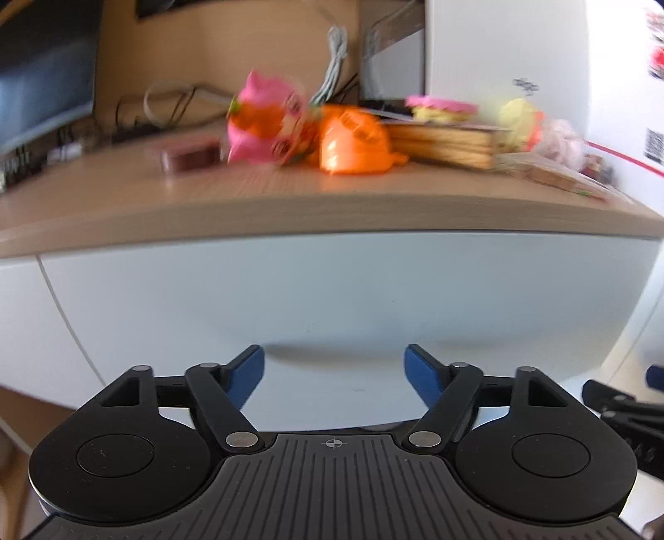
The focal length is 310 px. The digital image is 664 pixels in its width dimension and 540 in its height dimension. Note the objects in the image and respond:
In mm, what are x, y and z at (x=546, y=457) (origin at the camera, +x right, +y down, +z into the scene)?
(46, 39, 46)

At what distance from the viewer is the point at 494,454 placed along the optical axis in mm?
52

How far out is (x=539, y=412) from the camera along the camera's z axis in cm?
6.2

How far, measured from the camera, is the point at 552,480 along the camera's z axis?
4.0 cm

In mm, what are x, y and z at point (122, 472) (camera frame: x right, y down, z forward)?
(-42, 39, 42)

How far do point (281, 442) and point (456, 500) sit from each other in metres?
0.038

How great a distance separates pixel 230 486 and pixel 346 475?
0.022 meters

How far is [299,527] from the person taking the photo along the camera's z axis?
0.038 metres

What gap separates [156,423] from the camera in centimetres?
5.9

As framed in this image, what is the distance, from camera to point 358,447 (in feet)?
0.191

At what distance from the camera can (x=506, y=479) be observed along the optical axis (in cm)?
4.4

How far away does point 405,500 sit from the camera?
0.142 feet

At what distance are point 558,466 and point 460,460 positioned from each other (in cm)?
2.3

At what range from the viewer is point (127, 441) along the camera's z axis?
0.051m

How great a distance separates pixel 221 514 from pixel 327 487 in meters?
0.020

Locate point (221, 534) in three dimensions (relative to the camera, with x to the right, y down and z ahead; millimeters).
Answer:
(-17, 41, 34)

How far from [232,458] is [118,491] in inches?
1.01

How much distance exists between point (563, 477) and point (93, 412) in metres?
0.110
